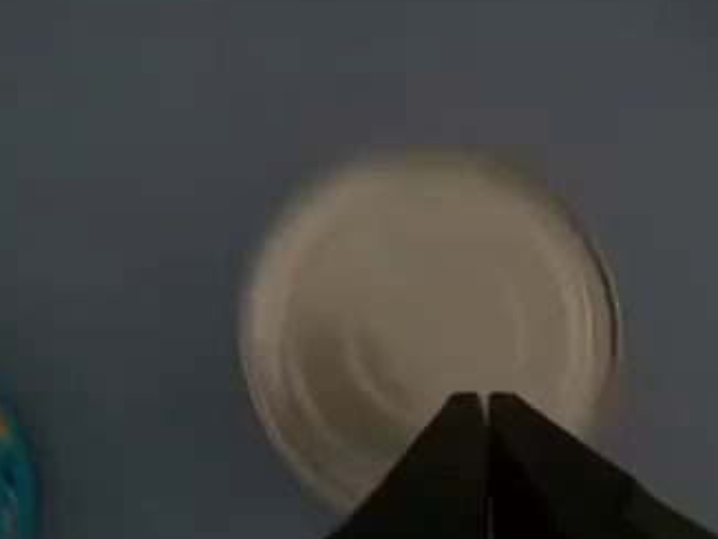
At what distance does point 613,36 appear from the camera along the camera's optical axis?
0.207 metres

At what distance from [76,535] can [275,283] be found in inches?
3.11

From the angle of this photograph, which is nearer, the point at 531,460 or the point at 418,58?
the point at 531,460

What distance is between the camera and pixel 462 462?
0.078 m

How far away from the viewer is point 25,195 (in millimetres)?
186

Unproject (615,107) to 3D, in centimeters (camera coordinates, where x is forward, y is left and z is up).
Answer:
(20.3, -7.4, 4.7)

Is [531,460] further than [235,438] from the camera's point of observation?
No

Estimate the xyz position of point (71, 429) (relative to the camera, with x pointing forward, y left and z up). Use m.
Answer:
(0.177, 0.069, -0.039)

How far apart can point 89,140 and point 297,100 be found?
0.177ft

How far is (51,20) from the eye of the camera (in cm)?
19.4

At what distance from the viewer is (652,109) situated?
0.670ft

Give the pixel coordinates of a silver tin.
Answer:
(429, 328)

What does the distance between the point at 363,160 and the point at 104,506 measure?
109mm

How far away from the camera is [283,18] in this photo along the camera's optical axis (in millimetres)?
199

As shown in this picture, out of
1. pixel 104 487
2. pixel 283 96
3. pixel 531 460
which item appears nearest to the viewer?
pixel 531 460

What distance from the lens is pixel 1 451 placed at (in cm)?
16.4

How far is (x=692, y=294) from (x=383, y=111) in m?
0.101

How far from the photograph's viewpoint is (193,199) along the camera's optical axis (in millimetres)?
189
